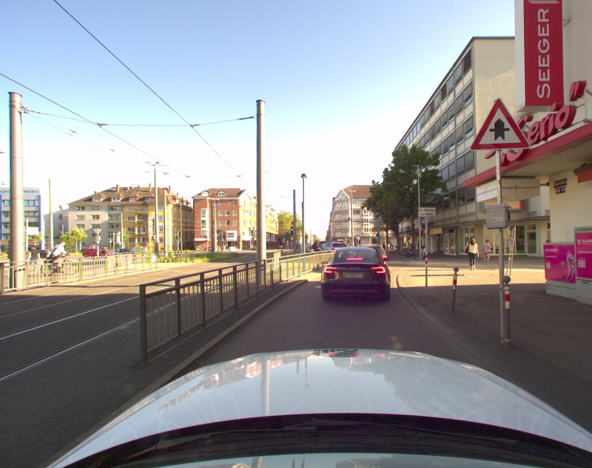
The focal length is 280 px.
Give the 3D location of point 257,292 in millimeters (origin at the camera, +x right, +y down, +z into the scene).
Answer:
(-971, 1553, 7635)

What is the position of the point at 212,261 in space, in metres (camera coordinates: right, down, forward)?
(-7.11, 2.43, 25.81)

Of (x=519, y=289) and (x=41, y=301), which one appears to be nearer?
(x=519, y=289)

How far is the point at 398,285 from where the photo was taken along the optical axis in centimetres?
933

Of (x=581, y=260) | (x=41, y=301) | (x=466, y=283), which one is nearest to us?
(x=581, y=260)

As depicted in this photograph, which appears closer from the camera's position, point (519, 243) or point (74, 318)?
point (74, 318)

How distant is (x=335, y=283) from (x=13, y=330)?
607cm

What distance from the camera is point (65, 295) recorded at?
9394 mm

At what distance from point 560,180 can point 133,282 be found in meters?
14.7

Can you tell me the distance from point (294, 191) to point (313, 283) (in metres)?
17.0

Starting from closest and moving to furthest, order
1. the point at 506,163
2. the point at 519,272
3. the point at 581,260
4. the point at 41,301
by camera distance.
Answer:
the point at 581,260
the point at 506,163
the point at 41,301
the point at 519,272

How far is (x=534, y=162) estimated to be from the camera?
6176mm

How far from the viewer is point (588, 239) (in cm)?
543

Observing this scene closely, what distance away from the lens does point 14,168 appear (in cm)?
1059

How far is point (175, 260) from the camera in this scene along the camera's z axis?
23795 mm

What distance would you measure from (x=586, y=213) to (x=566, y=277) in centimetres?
163

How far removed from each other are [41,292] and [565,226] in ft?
51.0

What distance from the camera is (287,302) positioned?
24.3 ft

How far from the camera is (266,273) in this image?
8499 mm

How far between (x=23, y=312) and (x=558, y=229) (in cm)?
1322

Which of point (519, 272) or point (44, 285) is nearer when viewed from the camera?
point (44, 285)

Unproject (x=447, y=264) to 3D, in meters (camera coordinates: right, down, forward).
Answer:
(10.20, 2.04, 17.59)

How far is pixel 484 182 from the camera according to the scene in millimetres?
8332
